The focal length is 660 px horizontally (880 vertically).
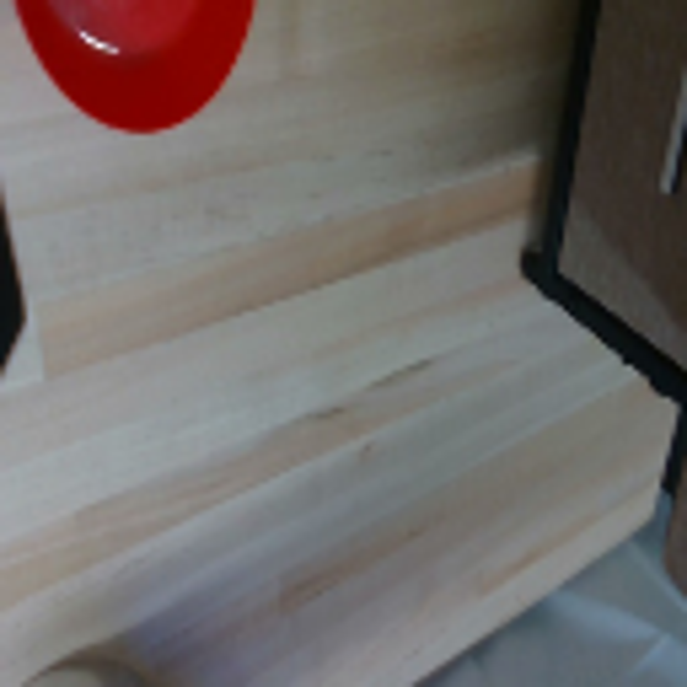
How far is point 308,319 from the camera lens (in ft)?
1.479

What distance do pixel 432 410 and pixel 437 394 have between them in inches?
0.44

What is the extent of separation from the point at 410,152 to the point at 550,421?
290 mm

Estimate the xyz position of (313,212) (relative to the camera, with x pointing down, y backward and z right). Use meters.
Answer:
(-0.063, -0.427, -0.020)

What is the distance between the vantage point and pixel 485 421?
59.2 cm

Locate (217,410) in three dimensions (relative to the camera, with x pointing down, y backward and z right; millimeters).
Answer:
(34, -433, -83)

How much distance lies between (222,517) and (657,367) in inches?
12.44

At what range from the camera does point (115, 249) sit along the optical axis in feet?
1.204

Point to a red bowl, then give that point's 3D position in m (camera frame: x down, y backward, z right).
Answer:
(136, 50), at (-0.108, -0.333, -0.103)

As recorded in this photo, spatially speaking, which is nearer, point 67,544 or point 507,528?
point 67,544

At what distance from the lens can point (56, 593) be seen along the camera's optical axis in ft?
1.353

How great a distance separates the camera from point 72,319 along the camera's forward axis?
36.6 centimetres

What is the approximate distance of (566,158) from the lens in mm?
517

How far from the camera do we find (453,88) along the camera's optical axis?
1.490 feet

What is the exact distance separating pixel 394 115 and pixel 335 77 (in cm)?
5.1

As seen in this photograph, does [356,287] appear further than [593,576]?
No

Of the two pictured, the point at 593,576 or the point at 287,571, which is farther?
the point at 593,576

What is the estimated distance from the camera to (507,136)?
49.3 centimetres
